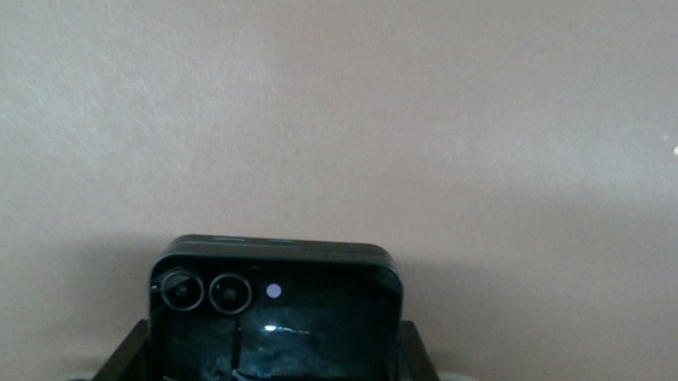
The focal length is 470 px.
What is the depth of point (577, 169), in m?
0.20
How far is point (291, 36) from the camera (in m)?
0.18
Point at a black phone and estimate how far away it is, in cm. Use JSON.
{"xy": [273, 332], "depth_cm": 13.1}
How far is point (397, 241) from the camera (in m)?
0.18
